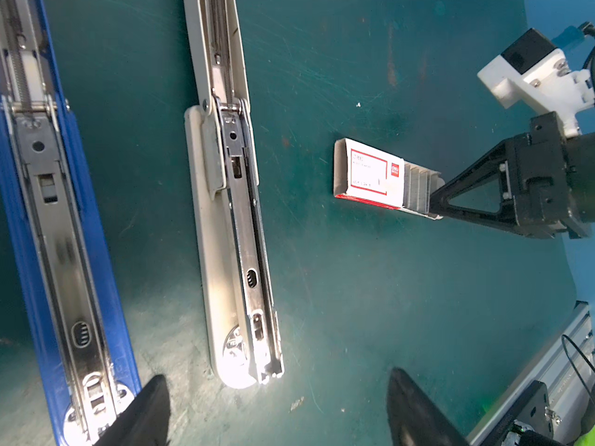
With the photo rotated by two full turns, is the blue stapler at <48, 197> to the left or right of the white stapler at <231, 197>?
left

If a strip of tape covers one side edge of the picture far enough to hide the blue stapler at <48, 197> but not the white stapler at <231, 197>, which edge is it on: left or right?
left

